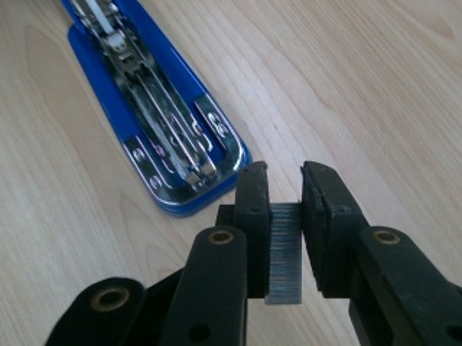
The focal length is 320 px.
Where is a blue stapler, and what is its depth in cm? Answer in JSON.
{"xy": [186, 150], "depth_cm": 16.6}
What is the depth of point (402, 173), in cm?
17.9
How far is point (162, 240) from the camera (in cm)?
17.0
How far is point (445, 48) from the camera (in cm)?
19.6
